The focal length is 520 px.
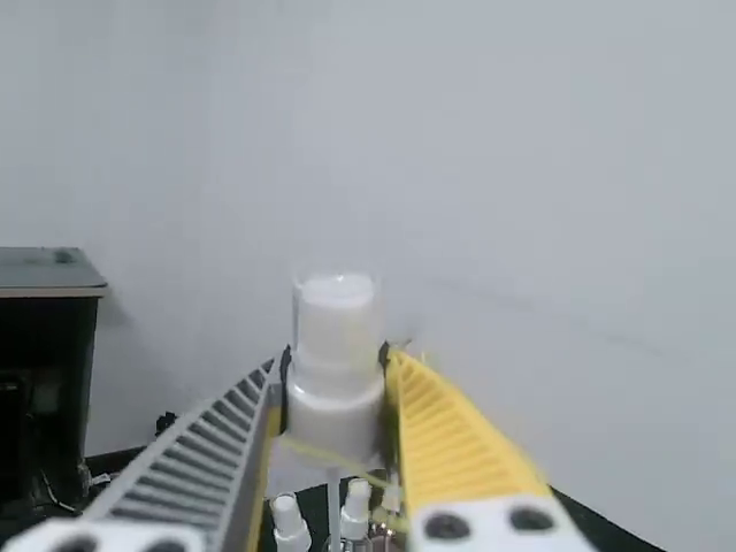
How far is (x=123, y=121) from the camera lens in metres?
1.33

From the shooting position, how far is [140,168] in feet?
4.50

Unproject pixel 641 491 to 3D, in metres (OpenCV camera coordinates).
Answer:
(0.314, 0.246, 0.596)

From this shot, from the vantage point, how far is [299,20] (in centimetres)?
97.1

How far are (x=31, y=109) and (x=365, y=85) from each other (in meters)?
0.92

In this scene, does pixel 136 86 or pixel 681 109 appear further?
pixel 136 86

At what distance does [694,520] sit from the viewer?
557 millimetres

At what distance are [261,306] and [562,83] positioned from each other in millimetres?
754

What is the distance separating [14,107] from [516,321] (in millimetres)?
1282

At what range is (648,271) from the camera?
573mm

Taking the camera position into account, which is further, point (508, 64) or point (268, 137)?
point (268, 137)

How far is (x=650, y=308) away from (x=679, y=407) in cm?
10.9

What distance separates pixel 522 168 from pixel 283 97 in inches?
21.75

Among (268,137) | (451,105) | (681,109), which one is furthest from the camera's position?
(268,137)

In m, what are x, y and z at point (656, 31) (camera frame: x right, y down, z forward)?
(0.307, -0.259, 0.550)

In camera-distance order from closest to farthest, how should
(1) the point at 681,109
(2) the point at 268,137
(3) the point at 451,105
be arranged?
(1) the point at 681,109 < (3) the point at 451,105 < (2) the point at 268,137

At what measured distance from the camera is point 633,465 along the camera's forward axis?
600 millimetres

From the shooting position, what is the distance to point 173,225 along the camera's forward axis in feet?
4.68

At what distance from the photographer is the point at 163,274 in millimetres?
1463

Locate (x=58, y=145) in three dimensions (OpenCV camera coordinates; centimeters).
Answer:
(-77.7, -32.9, 131.2)

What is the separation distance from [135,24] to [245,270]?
67.9 cm

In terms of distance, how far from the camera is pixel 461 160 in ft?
2.42

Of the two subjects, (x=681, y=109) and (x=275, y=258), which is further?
(x=275, y=258)
